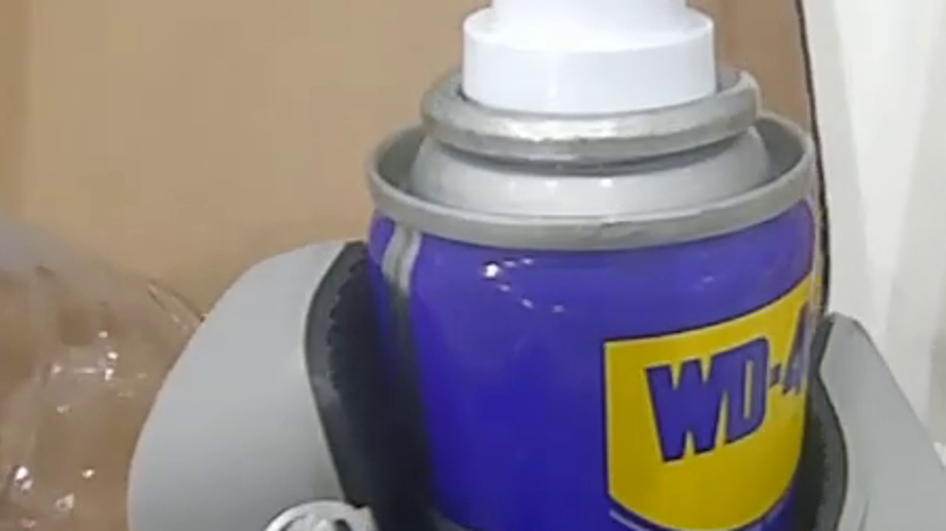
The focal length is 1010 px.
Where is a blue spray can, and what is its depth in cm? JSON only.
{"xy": [599, 230], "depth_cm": 9.1}
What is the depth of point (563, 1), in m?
0.094
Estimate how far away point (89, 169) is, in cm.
23.3
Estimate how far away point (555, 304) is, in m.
0.093
